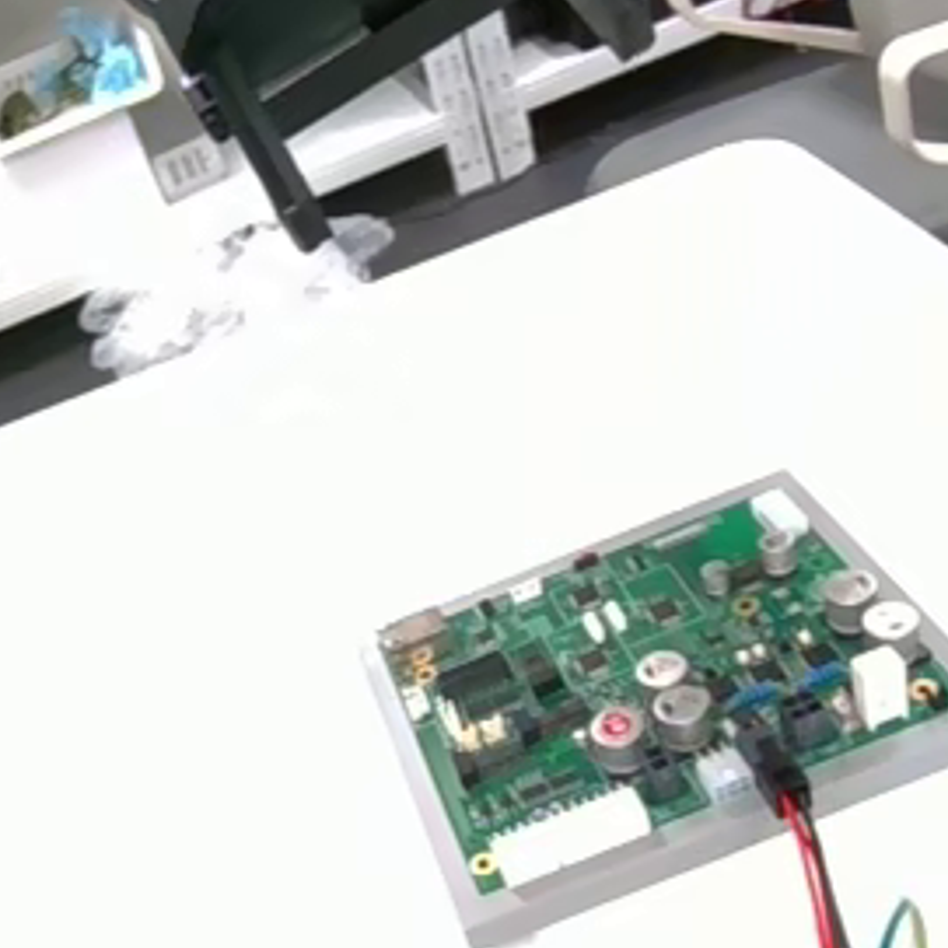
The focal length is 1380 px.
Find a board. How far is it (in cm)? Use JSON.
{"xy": [638, 701], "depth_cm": 51.0}
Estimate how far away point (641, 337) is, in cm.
98.3
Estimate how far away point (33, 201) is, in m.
2.538
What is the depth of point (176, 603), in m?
0.903
